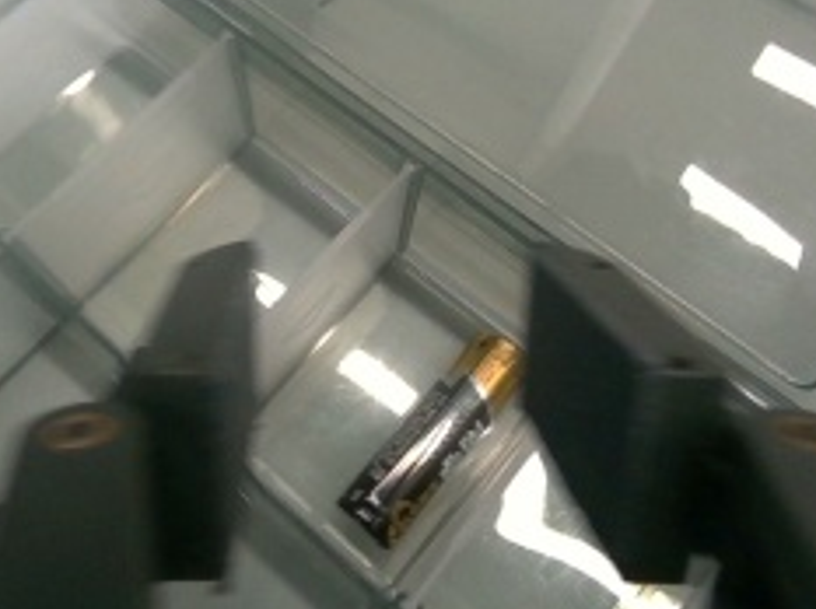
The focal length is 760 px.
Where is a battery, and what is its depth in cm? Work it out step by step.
Location: (450, 421)
Endpoints: (365, 523), (509, 343)
Size in pixels = √((509 - 365)² + (523 - 343)²) = 231 px
True size ≈ 4.9 cm
Depth = focal length · true size / size in pixels = 760 · 4.9 / 231 = 16.1 cm
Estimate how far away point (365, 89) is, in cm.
19.0
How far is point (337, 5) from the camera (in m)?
0.203
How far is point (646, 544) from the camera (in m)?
0.079
